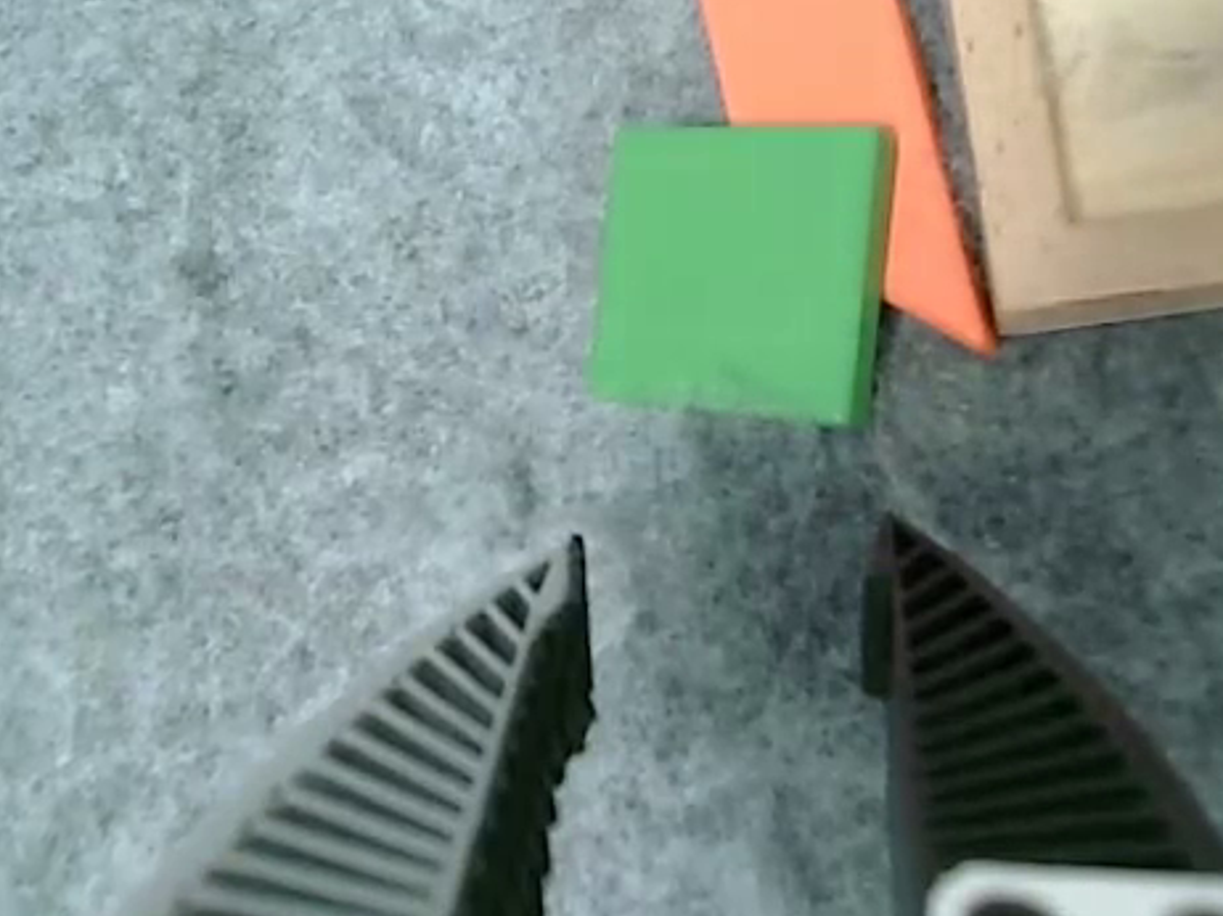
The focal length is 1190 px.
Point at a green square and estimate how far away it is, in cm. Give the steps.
Position in the image: (747, 229)
Edge pixels: (727, 407), (756, 128)
Size in the image = sqrt((756 - 727)^2 + (407 - 128)^2) = 281 px
Actual size: about 3.5 cm
Distance = focal length * actual size / size in the image = 1190 * 3.5 / 281 = 14.8 cm
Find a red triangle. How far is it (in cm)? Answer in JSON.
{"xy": [811, 43], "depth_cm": 15.4}
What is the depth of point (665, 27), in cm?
16.5
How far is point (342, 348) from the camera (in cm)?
16.5
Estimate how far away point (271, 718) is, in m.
0.156
